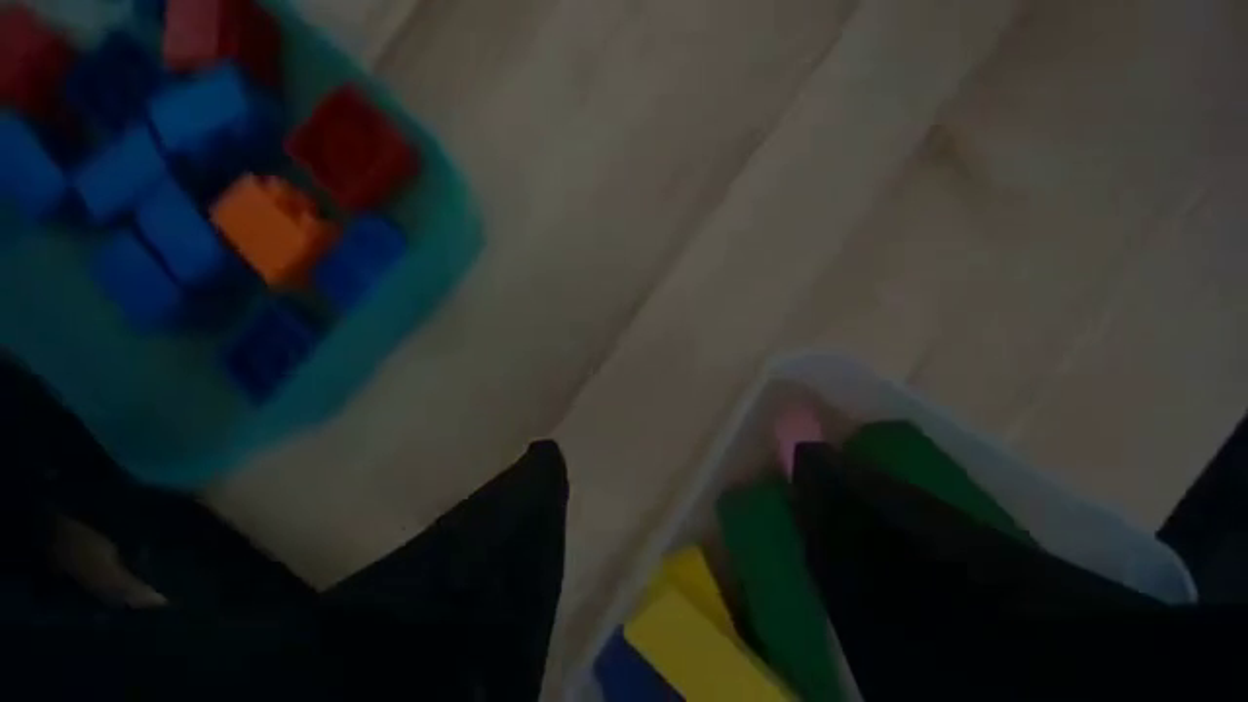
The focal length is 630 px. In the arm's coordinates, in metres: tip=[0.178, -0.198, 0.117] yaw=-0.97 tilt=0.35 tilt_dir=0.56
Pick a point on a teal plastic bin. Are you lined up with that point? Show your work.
Teal plastic bin: at (371, 311)
Spot straight below the gripper: (651, 408)
Offset right in the picture ≈ -0.096 m
Offset up in the picture ≈ 0.035 m
Picture right, in the arm's axes = (cos(yaw), sin(yaw)) = (cos(-0.97), sin(-0.97)) = (0.565, -0.825)
Picture up, in the arm's axes = (-sin(yaw), cos(yaw)) = (0.825, 0.565)
Move = offset right × picture right + offset up × picture up = -0.096 × (0.565, -0.825) + 0.035 × (0.825, 0.565) = (-0.025, 0.099) m
Target = tip + move = (0.178, -0.198) + (-0.025, 0.099) = (0.153, -0.099) m
Length of the move = √((-0.025)² + 0.099²) = 0.102 m
Lined up (within 0.02 m)? 0.102 ≥ 0.02, so no
